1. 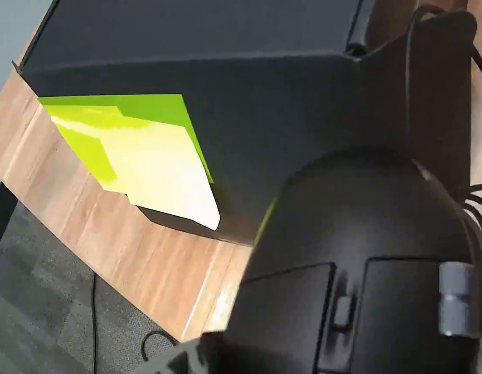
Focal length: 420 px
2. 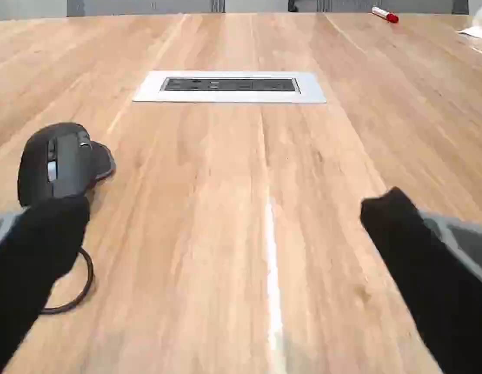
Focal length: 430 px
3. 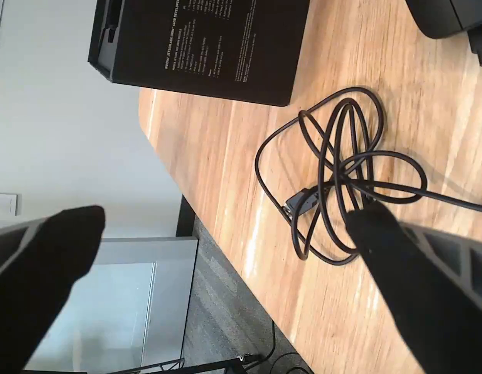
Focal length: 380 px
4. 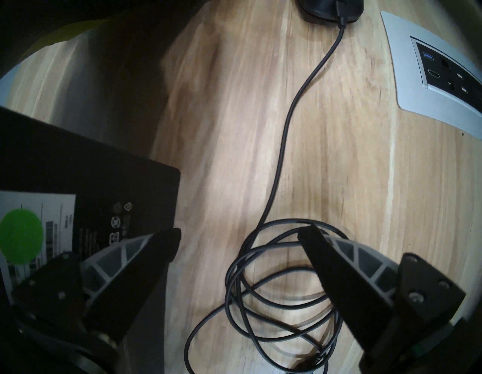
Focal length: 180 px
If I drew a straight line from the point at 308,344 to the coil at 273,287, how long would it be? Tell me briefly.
5.8 cm
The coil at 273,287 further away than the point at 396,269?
yes
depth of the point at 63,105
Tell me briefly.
18.8 cm, roughly.
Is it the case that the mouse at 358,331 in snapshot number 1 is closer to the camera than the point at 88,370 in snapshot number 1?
yes
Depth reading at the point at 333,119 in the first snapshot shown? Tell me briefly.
It's roughly 16.7 cm from the lens.
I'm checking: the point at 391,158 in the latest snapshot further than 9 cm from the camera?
yes
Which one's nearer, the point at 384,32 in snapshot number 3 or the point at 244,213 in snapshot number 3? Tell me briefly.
The point at 384,32 in snapshot number 3, I think.
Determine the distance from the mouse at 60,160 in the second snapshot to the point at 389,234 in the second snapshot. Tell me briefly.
The distance is about 28.8 cm.
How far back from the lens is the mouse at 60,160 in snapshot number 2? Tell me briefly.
That's 32.6 cm.
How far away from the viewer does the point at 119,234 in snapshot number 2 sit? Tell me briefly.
Depth: 31.2 cm.
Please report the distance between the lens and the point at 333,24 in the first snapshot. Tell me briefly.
About 14.8 cm.
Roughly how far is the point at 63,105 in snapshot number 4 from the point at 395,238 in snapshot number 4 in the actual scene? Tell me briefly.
Roughly 37.3 cm in a straight line.
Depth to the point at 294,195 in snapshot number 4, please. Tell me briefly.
Depth: 13.4 cm.
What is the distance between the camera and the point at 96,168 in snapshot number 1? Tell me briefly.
Depth: 30.7 cm.
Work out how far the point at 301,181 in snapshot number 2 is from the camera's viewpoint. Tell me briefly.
Roughly 37.4 cm from the viewpoint.
